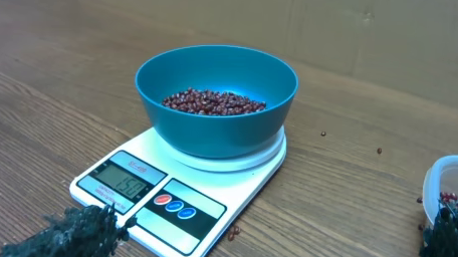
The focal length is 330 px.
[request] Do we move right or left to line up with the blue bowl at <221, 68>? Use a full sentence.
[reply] The blue bowl at <221, 68> is positioned to the gripper's left.
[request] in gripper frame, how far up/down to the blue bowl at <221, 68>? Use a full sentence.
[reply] The TCP, moving up or down in the end effector's frame to center on the blue bowl at <221, 68>, needs to go 6.3 cm down.
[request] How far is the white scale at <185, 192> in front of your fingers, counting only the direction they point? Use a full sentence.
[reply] To be level with the white scale at <185, 192>, the gripper must still advance 17.3 cm.
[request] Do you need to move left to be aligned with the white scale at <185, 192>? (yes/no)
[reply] yes
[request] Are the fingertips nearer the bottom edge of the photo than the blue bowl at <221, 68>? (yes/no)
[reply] Yes.
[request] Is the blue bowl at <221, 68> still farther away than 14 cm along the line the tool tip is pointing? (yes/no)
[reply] yes
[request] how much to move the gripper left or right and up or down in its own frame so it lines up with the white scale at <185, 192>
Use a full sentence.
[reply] In the end effector's frame, pointing the fingers straight at the white scale at <185, 192> calls for a shift of 8.6 cm left and 13.3 cm down.
